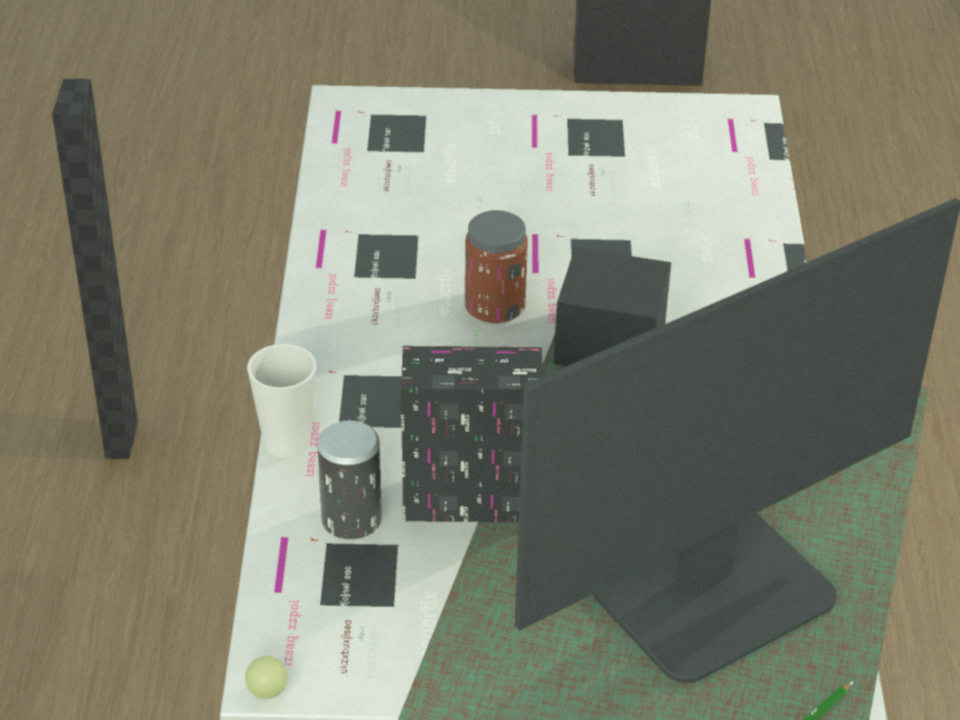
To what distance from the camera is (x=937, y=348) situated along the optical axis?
376.3cm

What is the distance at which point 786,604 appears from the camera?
2052 mm

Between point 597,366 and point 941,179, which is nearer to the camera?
point 597,366

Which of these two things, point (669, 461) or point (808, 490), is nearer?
point (669, 461)

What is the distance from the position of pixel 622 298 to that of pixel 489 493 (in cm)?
31.6

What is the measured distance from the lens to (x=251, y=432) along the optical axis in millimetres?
3561

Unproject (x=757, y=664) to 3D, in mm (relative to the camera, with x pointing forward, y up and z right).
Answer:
(2003, -310, 282)

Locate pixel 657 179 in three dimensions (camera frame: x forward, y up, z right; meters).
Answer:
(2.632, 0.241, 0.237)

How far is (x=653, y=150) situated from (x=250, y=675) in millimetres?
1059

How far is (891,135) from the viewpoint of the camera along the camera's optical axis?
4.298m

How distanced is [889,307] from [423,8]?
2.889 meters

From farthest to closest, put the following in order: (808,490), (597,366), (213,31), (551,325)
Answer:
(213,31), (551,325), (808,490), (597,366)

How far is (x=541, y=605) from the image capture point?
1892 millimetres

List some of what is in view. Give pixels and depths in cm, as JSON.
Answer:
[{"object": "cup", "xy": [284, 397], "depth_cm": 214.6}, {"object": "box", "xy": [607, 302], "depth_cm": 228.4}]

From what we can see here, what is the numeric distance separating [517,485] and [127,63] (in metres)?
2.632

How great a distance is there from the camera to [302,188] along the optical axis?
2605 millimetres

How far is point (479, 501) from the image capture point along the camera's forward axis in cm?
212.6

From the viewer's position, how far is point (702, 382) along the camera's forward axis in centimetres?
183.1
